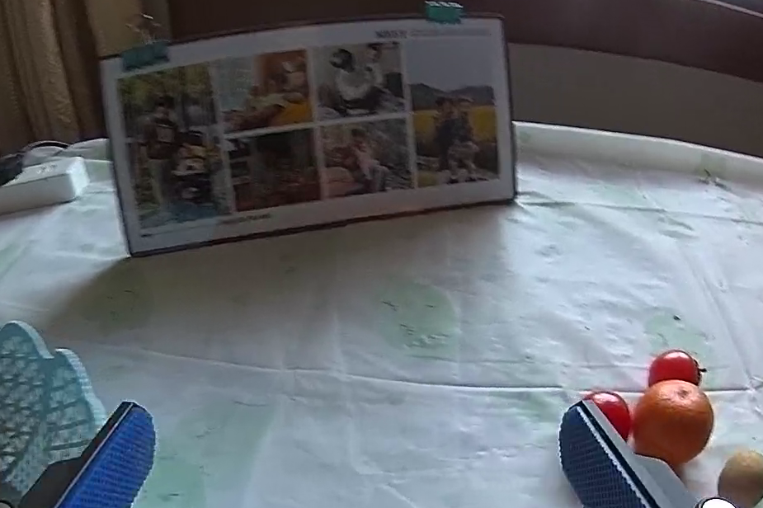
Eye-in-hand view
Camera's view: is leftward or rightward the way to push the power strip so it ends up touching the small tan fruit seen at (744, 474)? Rightward.
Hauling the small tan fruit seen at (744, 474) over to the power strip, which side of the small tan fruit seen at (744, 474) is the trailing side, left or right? Right.
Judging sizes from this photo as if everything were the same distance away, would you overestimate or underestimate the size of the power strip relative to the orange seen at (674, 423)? Underestimate.
